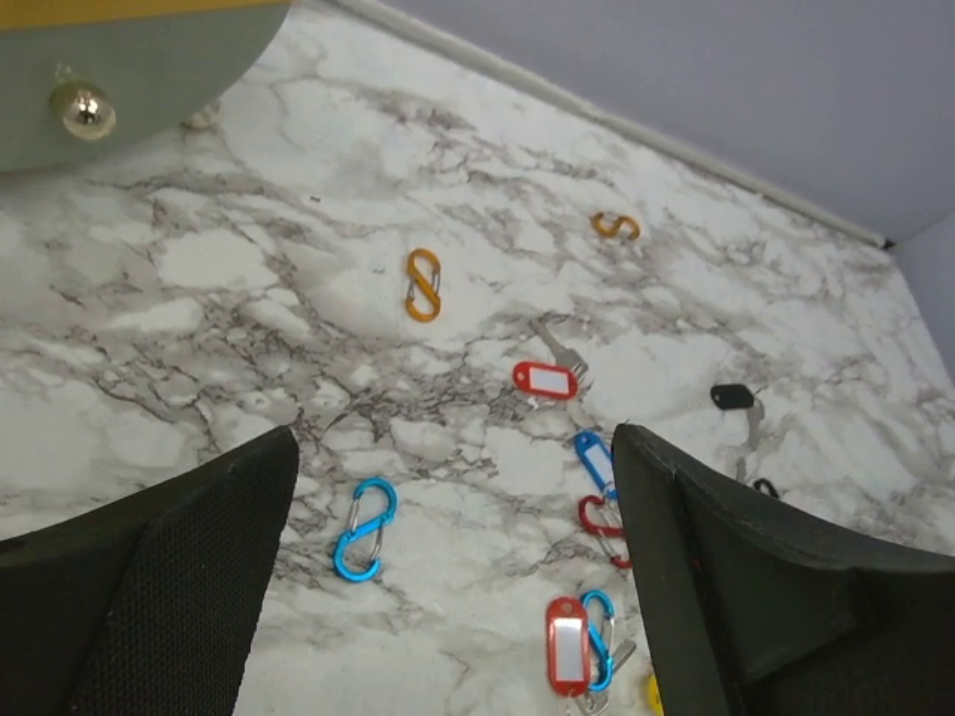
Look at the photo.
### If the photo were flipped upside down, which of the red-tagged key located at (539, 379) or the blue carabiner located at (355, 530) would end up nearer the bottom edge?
The red-tagged key.

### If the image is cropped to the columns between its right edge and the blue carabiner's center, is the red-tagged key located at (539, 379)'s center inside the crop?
Yes.

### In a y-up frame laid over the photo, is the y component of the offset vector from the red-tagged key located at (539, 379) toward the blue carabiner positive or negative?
Negative.

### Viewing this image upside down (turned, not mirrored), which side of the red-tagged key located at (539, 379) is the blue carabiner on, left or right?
Right.

